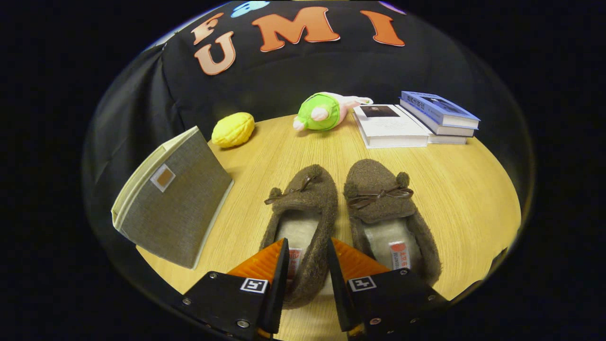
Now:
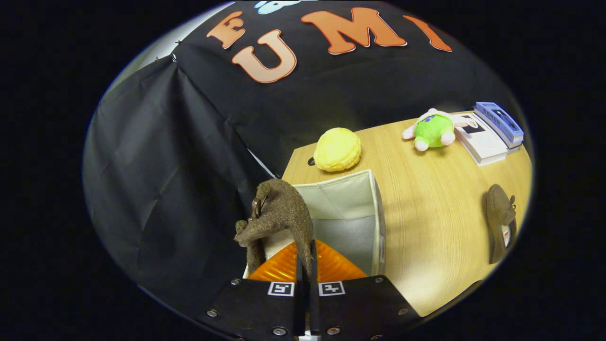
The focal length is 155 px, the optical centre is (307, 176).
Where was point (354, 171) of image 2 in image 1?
[238, 149]
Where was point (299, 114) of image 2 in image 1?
[229, 103]
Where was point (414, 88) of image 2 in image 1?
[336, 82]
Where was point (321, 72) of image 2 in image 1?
[252, 66]
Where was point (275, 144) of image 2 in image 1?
[209, 129]
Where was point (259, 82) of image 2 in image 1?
[206, 73]
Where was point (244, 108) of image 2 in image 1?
[191, 95]
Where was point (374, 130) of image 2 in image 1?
[284, 117]
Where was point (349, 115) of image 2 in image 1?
[269, 106]
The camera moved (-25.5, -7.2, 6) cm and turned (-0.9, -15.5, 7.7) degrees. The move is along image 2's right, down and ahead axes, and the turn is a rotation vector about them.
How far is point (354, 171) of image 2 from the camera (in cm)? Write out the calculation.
Same point in image 1: (238, 149)
Lens distortion: too large to triangulate
Depth by eye ≈ 47.0 cm
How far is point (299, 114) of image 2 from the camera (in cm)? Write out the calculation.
Same point in image 1: (229, 103)
Lens distortion: too large to triangulate
Depth by eye ≈ 72.7 cm
